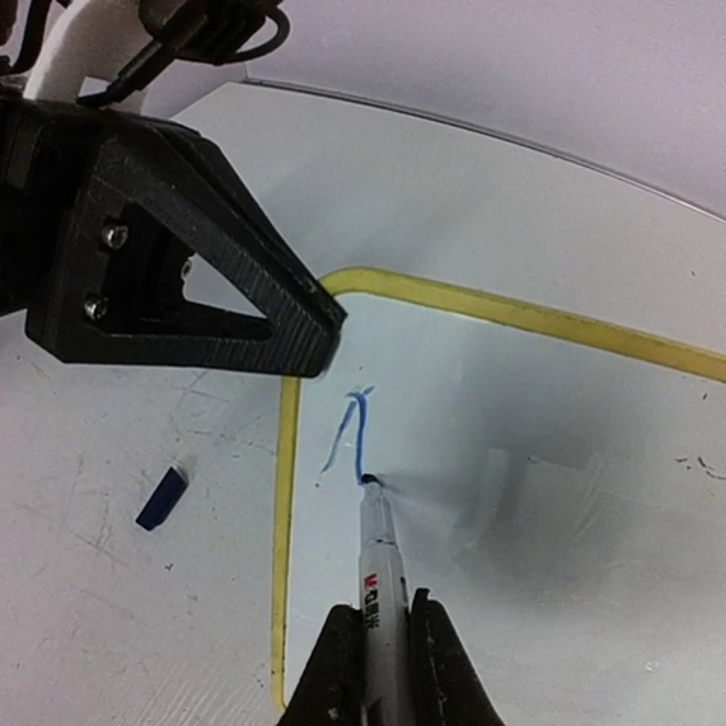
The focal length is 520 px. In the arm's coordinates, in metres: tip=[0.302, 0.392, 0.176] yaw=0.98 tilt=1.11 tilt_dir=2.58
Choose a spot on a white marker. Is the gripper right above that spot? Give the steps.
White marker: pixel (381, 563)
Going straight down, the gripper lands at: (408, 678)
Error right in the picture ≈ -0.003 m
Error up in the picture ≈ 0.016 m
Picture right, in the arm's axes = (cos(yaw), sin(yaw)) = (cos(0.98), sin(0.98)) = (0.557, 0.830)
Picture up, in the arm's axes = (-sin(yaw), cos(yaw)) = (-0.830, 0.557)
Move = error right × picture right + error up × picture up = -0.003 × (0.557, 0.830) + 0.016 × (-0.830, 0.557) = (-0.015, 0.006) m
Target = tip + move = (0.302, 0.392) + (-0.015, 0.006) = (0.287, 0.398) m
Distance to move = √((-0.015)² + 0.006²) = 0.016 m
Lined up (within 0.02 m)? 0.016 < 0.02, so yes
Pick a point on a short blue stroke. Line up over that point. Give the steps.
Short blue stroke: pixel (360, 430)
Going straight down, the gripper lands at: (408, 678)
Error right in the picture ≈ -0.009 m
Error up in the picture ≈ 0.055 m
Picture right, in the arm's axes = (cos(yaw), sin(yaw)) = (cos(0.98), sin(0.98)) = (0.557, 0.830)
Picture up, in the arm's axes = (-sin(yaw), cos(yaw)) = (-0.830, 0.557)
Move = error right × picture right + error up × picture up = -0.009 × (0.557, 0.830) + 0.055 × (-0.830, 0.557) = (-0.051, 0.023) m
Target = tip + move = (0.302, 0.392) + (-0.051, 0.023) = (0.251, 0.415) m
Distance to move = √((-0.051)² + 0.023²) = 0.056 m
Lined up already (within 0.02 m)? 0.056 ≥ 0.02, so no
